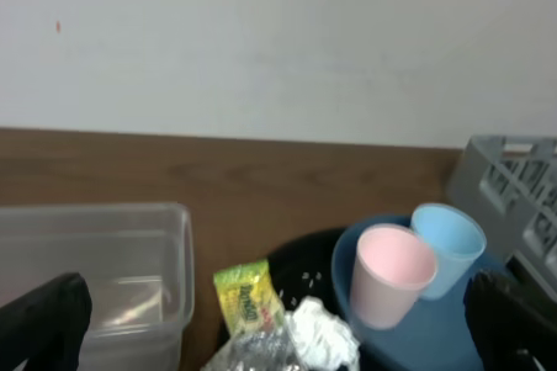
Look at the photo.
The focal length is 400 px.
How far does the white tissue at (327,344) sit from the gripper fingertips?
311mm.
lateral delta fingertips to the pink cup at (394,270)
Right: 117mm.
What's the range from the camera to the pink cup at (394,270)?
400mm.
